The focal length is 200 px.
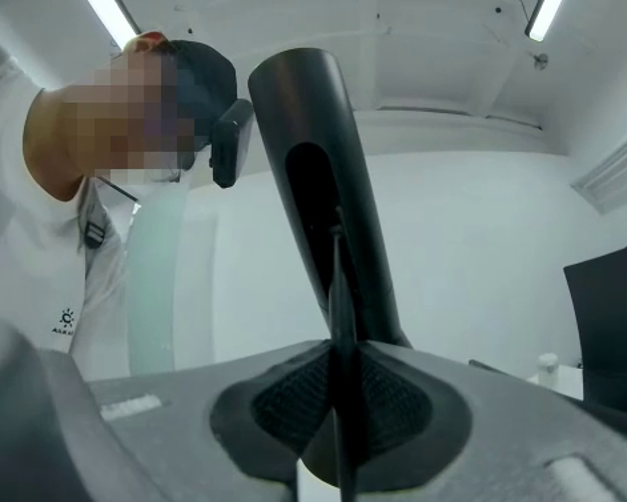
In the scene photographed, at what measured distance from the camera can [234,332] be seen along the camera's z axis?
58.88 inches

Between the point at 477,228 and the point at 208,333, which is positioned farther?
the point at 208,333

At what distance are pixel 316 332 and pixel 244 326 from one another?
56.5cm

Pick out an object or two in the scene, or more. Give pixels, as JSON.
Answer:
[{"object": "thicker black tube", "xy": [320, 175]}]

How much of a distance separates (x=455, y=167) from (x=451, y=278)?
103.3 centimetres

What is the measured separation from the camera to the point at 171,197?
1.464 m

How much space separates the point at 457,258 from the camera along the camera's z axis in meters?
1.253

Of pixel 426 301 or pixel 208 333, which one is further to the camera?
pixel 208 333

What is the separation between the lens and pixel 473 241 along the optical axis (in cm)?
125.3

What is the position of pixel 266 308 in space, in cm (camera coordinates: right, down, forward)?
(-35.4, 42.9, 149.0)

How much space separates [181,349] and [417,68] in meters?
3.535

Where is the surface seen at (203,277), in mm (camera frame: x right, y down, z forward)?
(-971, 235, 1685)

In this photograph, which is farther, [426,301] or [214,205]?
[214,205]

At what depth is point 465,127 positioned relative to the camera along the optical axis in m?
1.723

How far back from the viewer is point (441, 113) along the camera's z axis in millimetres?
1803

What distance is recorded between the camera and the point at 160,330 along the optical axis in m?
1.193

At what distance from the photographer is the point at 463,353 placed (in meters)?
1.073

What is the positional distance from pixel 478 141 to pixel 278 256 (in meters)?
2.472
